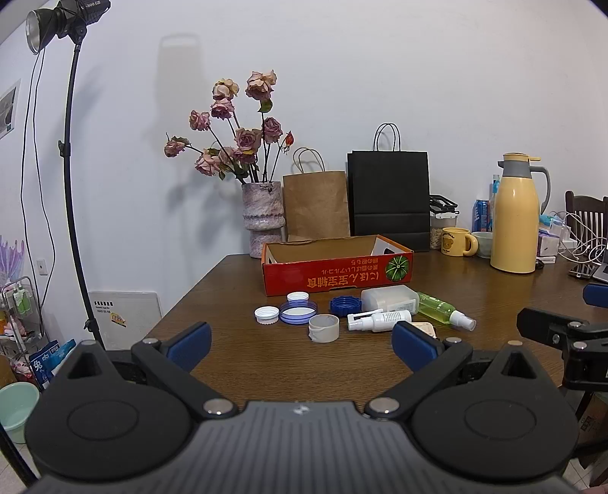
the spot at (394, 48) distance from lens - 32 inches
depth to the spot at (122, 279) - 42 inches
the spot at (133, 335) camera distance - 44 inches
farther target (the spot at (323, 54), the spot at (222, 387)) - the spot at (323, 54)
depth reading for the spot at (482, 189) - 37 inches
distance camera to the spot at (303, 51) - 33 inches
the spot at (122, 279) to the spot at (133, 335) straight line - 11 inches
